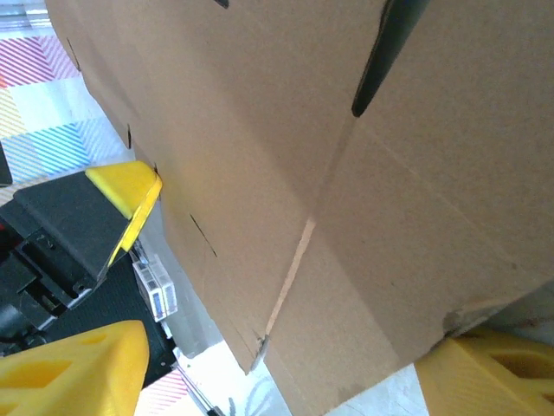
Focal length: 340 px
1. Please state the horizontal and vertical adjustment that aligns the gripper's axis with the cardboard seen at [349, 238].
Move 0.8 inches right and 0.8 inches up.
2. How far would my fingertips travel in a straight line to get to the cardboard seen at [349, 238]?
1.3 inches away.
